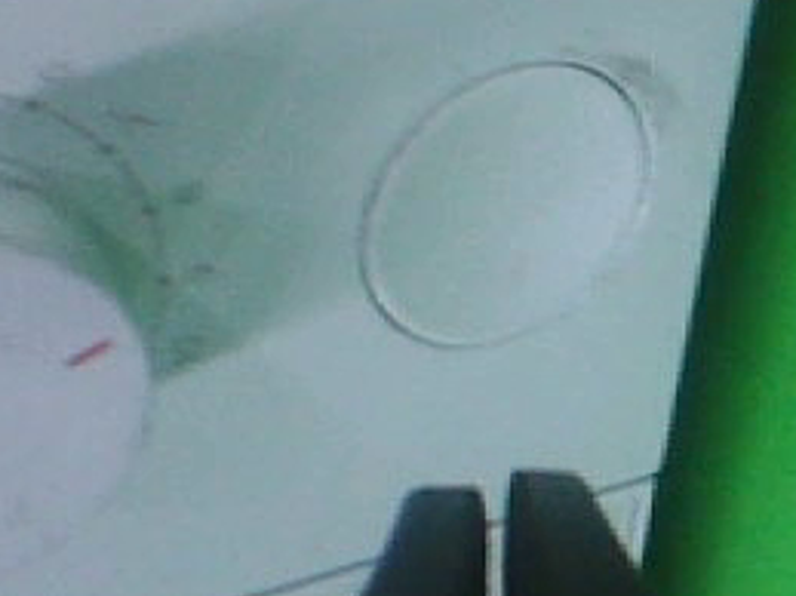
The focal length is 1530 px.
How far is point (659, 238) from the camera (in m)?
0.176
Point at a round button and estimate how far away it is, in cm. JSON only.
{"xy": [508, 204], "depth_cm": 16.3}
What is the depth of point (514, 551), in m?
0.104
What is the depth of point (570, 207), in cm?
16.8
